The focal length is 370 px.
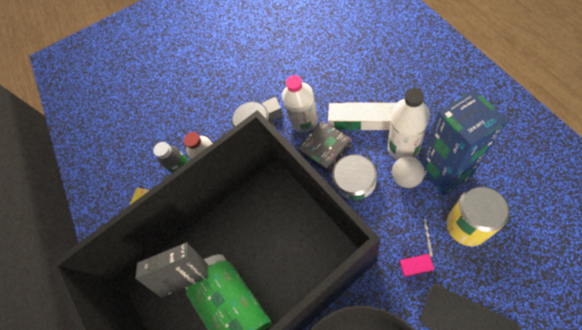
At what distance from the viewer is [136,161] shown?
846 mm

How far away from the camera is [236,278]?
24.89 inches

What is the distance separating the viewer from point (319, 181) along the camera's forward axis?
22.18 inches

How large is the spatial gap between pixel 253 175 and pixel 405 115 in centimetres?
33.1

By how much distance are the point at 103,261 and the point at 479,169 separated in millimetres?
702

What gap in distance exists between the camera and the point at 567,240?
0.618 meters

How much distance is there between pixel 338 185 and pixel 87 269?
1.482ft

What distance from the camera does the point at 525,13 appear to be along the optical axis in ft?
6.094

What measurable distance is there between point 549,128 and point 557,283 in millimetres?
301

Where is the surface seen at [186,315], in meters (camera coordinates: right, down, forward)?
(-0.186, 0.269, 0.682)

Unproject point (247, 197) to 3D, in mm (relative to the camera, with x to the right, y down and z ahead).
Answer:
(-88, 66, 757)

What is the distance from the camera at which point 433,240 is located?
2.162 feet

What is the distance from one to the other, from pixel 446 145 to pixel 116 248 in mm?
573

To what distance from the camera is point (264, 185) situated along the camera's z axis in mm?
762

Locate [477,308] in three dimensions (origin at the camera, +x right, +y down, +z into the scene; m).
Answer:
(0.306, 0.234, 0.595)

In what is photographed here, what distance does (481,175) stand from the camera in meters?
0.692

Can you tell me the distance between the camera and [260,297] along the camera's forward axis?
671mm
